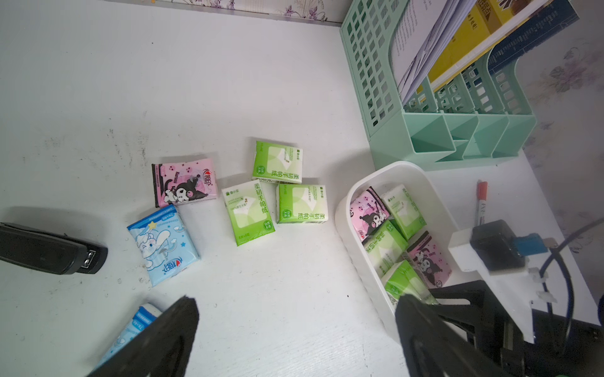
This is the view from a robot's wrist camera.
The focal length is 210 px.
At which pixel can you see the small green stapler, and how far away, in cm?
I can't tell, because I don't see any small green stapler.
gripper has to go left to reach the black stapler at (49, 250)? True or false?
true
